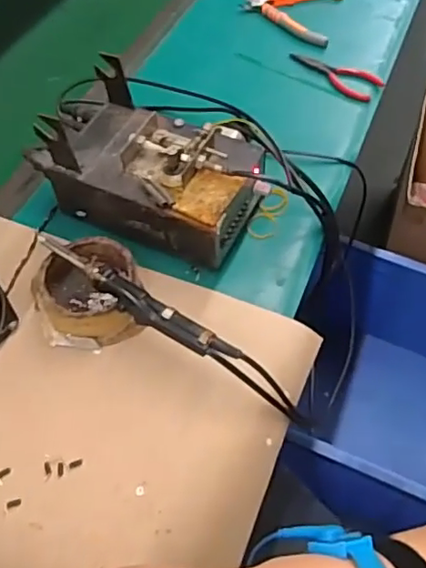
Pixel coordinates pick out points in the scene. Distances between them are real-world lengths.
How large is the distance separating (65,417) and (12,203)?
24.5 centimetres

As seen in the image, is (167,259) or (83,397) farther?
(167,259)

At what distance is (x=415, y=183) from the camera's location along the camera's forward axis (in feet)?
5.104

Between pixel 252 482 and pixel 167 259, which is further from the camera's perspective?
pixel 167 259

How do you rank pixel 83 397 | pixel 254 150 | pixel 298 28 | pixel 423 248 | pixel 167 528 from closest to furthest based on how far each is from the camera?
pixel 167 528 → pixel 83 397 → pixel 254 150 → pixel 298 28 → pixel 423 248

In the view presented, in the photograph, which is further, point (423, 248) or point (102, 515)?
point (423, 248)

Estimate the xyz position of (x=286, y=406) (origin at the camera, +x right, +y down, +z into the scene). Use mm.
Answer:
(62, 99, 489)

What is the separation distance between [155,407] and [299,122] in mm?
395

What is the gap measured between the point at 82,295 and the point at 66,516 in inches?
7.26

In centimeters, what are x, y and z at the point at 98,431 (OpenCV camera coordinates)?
(-8.9, 11.3, 47.4)

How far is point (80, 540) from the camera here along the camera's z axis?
43.3cm

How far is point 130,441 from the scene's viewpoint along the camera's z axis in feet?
1.536

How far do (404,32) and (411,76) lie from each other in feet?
5.194

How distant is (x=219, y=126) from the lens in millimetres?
576

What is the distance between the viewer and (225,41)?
0.758m

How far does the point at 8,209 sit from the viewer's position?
604 mm

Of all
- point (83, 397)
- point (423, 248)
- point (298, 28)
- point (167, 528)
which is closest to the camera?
point (167, 528)

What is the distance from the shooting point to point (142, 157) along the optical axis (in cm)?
53.8

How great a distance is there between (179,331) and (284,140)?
0.330 metres

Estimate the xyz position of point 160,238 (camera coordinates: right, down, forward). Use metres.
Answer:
(-0.049, -0.044, 0.550)

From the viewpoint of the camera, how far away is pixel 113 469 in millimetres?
458

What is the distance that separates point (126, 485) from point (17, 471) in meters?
0.085

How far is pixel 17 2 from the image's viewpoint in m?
0.820
